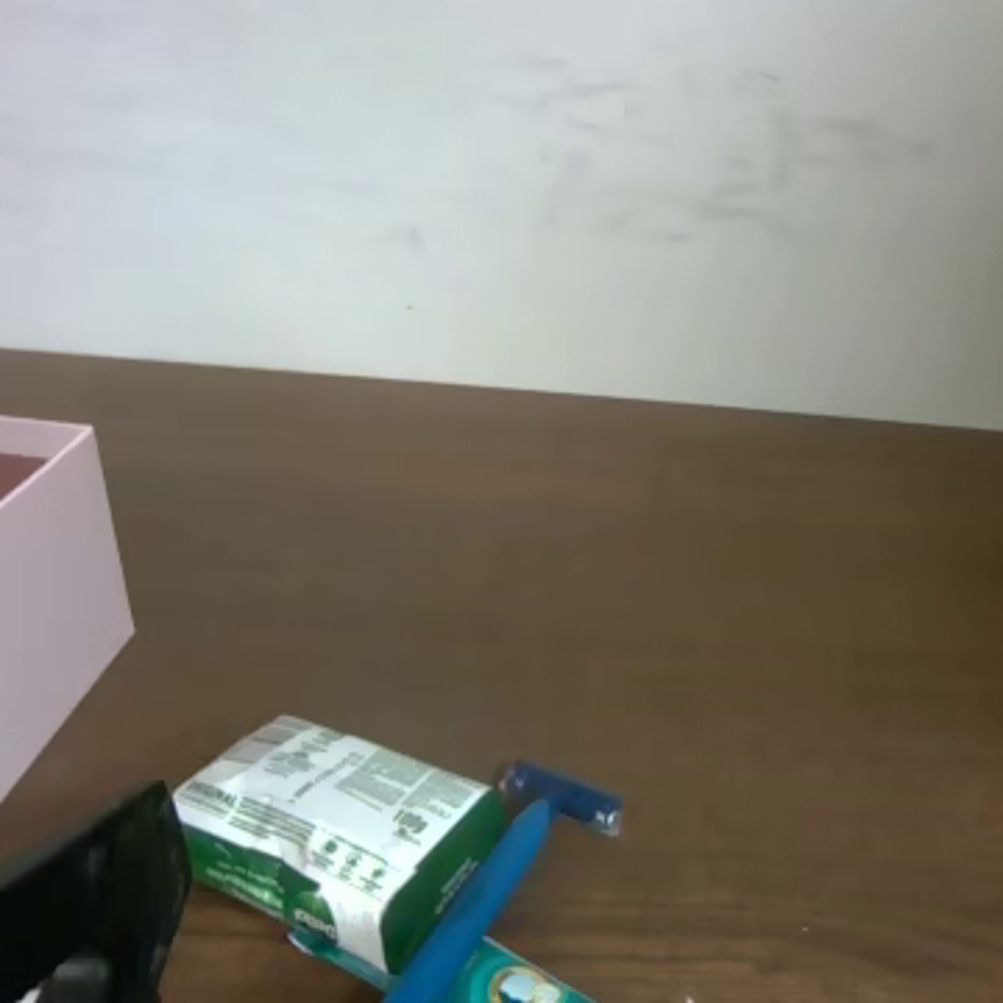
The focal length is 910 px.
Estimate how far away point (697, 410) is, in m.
0.626
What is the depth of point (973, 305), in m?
0.608
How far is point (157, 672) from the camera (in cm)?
34.6
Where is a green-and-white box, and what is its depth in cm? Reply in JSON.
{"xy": [341, 834], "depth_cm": 24.8}
